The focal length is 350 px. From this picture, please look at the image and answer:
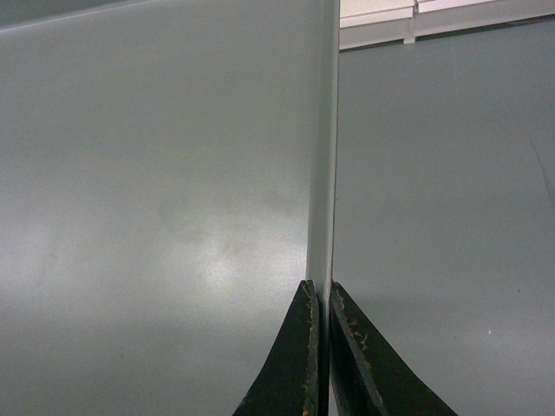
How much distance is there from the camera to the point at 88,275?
0.413 ft

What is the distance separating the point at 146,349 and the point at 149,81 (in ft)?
0.383

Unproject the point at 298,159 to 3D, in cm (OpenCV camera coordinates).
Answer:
(0.5, -2.0, 12.3)

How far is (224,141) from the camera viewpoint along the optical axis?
0.134 meters

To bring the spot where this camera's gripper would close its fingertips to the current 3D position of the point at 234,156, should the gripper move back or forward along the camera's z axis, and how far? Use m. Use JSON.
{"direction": "forward", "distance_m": 0.030}

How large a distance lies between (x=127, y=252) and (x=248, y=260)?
4.7 centimetres

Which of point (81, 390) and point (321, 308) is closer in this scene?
point (321, 308)

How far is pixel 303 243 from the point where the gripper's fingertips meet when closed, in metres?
0.017

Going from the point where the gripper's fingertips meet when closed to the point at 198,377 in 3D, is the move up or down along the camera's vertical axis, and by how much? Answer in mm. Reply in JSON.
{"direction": "down", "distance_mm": 26}

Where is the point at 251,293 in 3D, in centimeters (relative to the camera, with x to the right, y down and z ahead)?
(-1.0, 2.5, 11.0)

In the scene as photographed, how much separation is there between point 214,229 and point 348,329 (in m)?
0.062

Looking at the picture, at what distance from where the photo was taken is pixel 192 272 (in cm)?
11.7

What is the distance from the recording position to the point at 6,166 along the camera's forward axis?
0.162 m

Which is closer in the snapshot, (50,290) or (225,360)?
(225,360)

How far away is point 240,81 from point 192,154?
0.037 metres

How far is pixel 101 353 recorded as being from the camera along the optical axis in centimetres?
11.4

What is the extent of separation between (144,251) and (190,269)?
0.020 metres

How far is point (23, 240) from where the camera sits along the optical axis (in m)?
0.143

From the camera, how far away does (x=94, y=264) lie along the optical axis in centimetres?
12.7

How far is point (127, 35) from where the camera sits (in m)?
0.175

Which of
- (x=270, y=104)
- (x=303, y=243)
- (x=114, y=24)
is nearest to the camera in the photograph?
(x=303, y=243)

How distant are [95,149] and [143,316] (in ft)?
0.259

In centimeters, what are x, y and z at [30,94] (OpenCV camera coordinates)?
(-13.4, -6.3, 18.2)

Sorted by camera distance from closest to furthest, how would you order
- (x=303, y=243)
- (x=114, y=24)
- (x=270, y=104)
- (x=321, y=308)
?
(x=321, y=308)
(x=303, y=243)
(x=270, y=104)
(x=114, y=24)

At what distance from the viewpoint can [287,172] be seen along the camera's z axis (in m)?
0.122

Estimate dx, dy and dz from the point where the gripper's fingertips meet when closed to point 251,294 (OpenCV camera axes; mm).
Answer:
(-20, 2, 9)

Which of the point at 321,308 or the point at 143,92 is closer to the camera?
the point at 321,308
